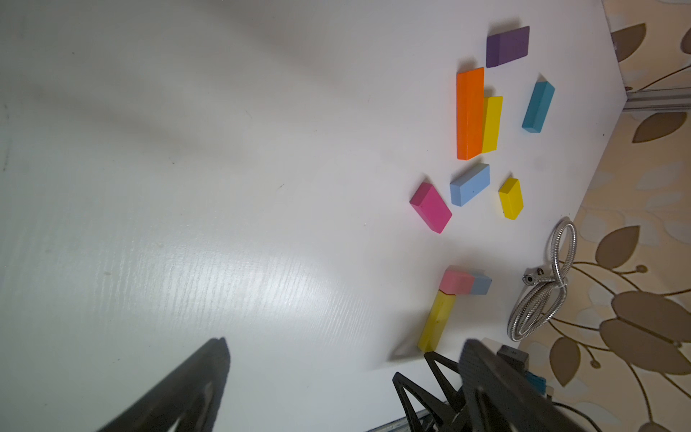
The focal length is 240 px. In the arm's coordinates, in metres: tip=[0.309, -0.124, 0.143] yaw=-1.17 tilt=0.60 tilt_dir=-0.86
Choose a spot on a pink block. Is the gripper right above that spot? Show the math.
Pink block: pixel (457, 280)
Spot straight below the gripper: (259, 240)
Error right in the picture ≈ 0.262 m
Error up in the picture ≈ -0.110 m
Picture right, in the arm's axes = (cos(yaw), sin(yaw)) = (cos(-1.17), sin(-1.17)) = (0.390, -0.921)
Picture up, in the arm's axes = (-sin(yaw), cos(yaw)) = (0.921, 0.390)
Move = error right × picture right + error up × picture up = 0.262 × (0.390, -0.921) + (-0.110) × (0.921, 0.390) = (0.001, -0.284) m
Target = tip + move = (0.309, -0.124) + (0.001, -0.284) = (0.310, -0.408) m
Length of the move = √(0.001² + (-0.284)²) = 0.284 m
Lined up (within 0.02 m)? 0.284 ≥ 0.02, so no
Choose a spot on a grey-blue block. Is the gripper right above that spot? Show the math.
Grey-blue block: pixel (481, 284)
Spot straight below the gripper: (259, 240)
Error right in the picture ≈ 0.330 m
Error up in the picture ≈ -0.139 m
Picture right, in the arm's axes = (cos(yaw), sin(yaw)) = (cos(-1.17), sin(-1.17)) = (0.390, -0.921)
Picture up, in the arm's axes = (-sin(yaw), cos(yaw)) = (0.921, 0.390)
Move = error right × picture right + error up × picture up = 0.330 × (0.390, -0.921) + (-0.139) × (0.921, 0.390) = (0.001, -0.358) m
Target = tip + move = (0.309, -0.124) + (0.001, -0.358) = (0.310, -0.482) m
Length of the move = √(0.001² + (-0.358)²) = 0.358 m
Lined up (within 0.02 m)? 0.358 ≥ 0.02, so no
